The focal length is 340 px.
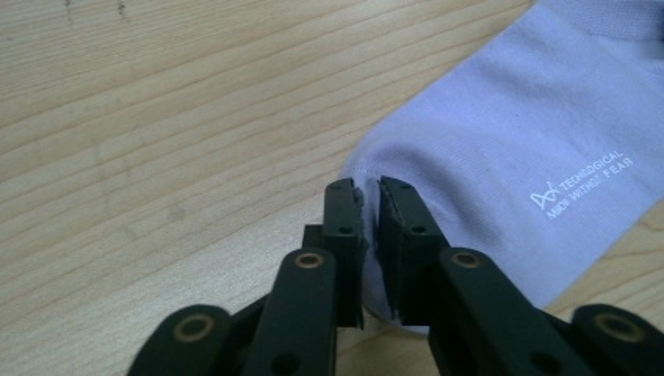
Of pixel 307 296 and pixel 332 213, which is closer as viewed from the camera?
pixel 307 296

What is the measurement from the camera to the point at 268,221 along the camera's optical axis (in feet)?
0.378

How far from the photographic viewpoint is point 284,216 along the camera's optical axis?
0.116 metres

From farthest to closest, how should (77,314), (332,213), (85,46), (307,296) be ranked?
1. (85,46)
2. (77,314)
3. (332,213)
4. (307,296)

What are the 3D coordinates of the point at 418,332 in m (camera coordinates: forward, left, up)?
(0.101, -0.026, -0.043)

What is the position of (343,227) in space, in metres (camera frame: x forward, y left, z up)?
(0.077, -0.003, -0.009)

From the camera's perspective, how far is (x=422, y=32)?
14.8cm

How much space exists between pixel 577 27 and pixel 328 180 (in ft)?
0.379

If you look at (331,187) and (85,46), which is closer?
(331,187)

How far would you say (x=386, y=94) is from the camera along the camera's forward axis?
135 millimetres

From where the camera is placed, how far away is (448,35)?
0.147 meters

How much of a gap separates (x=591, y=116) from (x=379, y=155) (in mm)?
73

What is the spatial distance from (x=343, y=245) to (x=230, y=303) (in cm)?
5.2

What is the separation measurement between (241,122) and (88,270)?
70mm

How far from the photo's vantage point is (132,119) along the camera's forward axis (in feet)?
0.420

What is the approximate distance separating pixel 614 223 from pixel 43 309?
17.4 centimetres

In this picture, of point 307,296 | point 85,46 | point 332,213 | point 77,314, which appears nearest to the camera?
point 307,296

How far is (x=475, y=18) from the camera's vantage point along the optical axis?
0.151 meters

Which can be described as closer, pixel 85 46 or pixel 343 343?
pixel 343 343

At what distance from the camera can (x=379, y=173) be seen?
0.101m

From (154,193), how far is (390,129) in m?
0.084

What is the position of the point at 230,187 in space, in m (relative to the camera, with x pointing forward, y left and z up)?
(0.119, 0.036, 0.000)

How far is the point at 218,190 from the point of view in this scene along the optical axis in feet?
0.390
